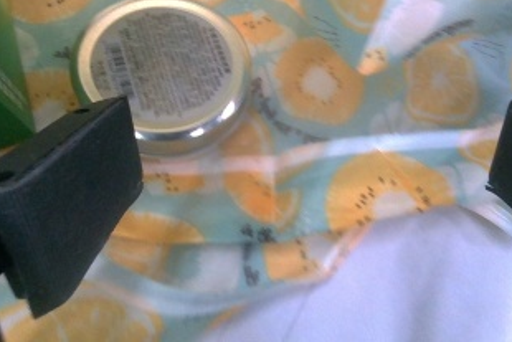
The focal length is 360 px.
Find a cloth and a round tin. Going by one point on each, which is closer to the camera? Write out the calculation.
Cloth: at (400, 27), depth ≈ 19.3 cm
Round tin: at (162, 55), depth ≈ 14.5 cm
Comparison: 14.5 < 19.3
Closer to the camera: round tin
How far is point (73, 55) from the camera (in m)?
0.139
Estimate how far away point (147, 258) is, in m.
0.131
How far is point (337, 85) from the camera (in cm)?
17.5
